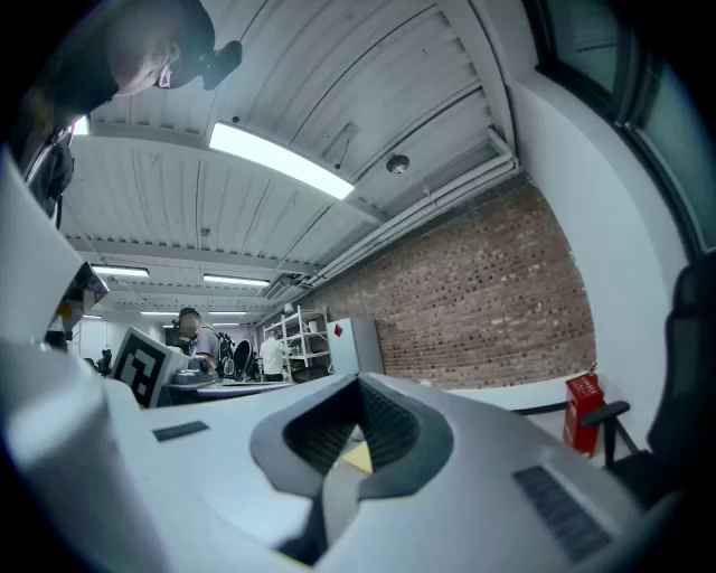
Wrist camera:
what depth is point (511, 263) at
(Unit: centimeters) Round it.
Approx. 138 cm.

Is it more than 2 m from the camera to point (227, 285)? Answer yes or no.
Yes.

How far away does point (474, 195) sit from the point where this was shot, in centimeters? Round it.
Approx. 164 cm.

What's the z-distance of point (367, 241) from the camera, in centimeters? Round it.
Approx. 223 cm.

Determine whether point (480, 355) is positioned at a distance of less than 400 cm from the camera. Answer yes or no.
Yes.

